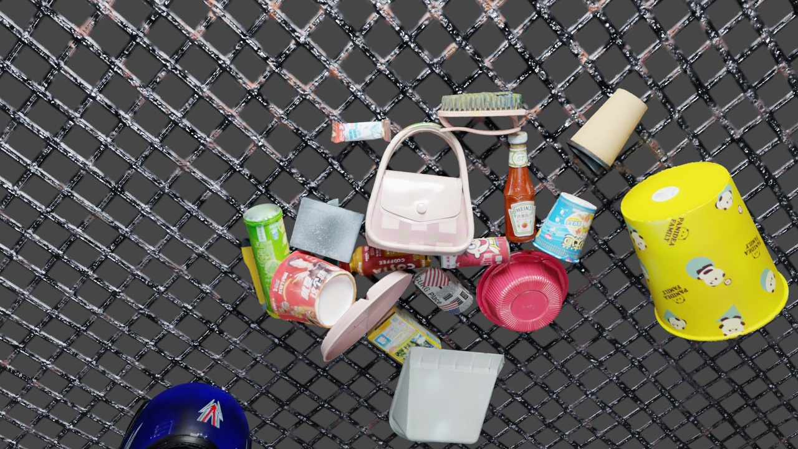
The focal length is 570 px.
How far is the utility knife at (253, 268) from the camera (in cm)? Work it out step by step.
Opposite edges: (243, 239), (262, 305)
True span across the line of sight ≈ 13.6 cm
Span in the image = √((262 − 243)² + (305 − 239)²) = 69 px
Distance from the camera = focal length × true span ÷ span in the image = 570 × 13.6 ÷ 69 = 112.3 cm
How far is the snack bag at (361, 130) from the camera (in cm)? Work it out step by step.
Opposite edges: (331, 131), (391, 130)
True span across the line of sight ≈ 10.4 cm
Span in the image = √((391 − 331)² + (131 − 130)²) = 60 px
Distance from the camera = focal length × true span ÷ span in the image = 570 × 10.4 ÷ 60 = 98.8 cm
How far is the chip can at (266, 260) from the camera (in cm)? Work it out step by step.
Opposite edges: (250, 208), (278, 317)
True span across the line of sight ≈ 21.4 cm
Span in the image = √((278 − 250)² + (317 − 208)²) = 113 px
Distance from the camera = focal length × true span ÷ span in the image = 570 × 21.4 ÷ 113 = 107.9 cm
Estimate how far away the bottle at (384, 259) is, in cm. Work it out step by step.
Opposite edges: (352, 253), (429, 266)
True span across the line of sight ≈ 15.0 cm
Span in the image = √((429 − 352)² + (266 − 253)²) = 78 px
Distance from the camera = focal length × true span ÷ span in the image = 570 × 15.0 ÷ 78 = 109.6 cm
